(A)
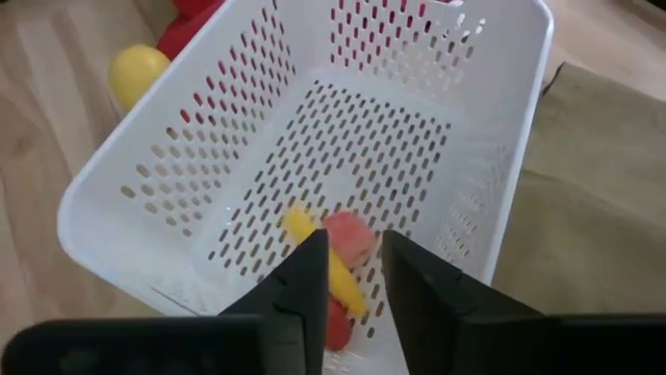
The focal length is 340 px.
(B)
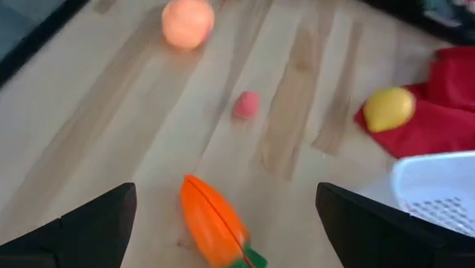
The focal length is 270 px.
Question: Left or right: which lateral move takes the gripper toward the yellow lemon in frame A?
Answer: left

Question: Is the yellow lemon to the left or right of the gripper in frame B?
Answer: right

